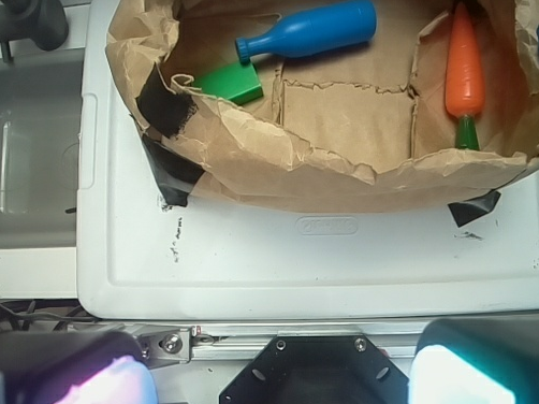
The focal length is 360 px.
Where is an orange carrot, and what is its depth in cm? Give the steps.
Position in the image: (464, 67)
Edges: (446, 75), (483, 75)
Apparent size = 483 - 446 = 37 px
True size: about 2.8 cm
Distance = focal length * true size / apparent size = 360 * 2.8 / 37 = 27.2 cm
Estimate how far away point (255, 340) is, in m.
0.277
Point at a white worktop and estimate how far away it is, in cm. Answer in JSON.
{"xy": [320, 272], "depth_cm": 28.1}
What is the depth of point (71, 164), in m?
0.295
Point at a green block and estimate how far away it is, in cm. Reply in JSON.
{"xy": [229, 82], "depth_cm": 27.6}
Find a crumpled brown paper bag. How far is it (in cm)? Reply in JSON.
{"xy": [265, 146], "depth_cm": 16.7}
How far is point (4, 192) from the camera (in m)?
0.298
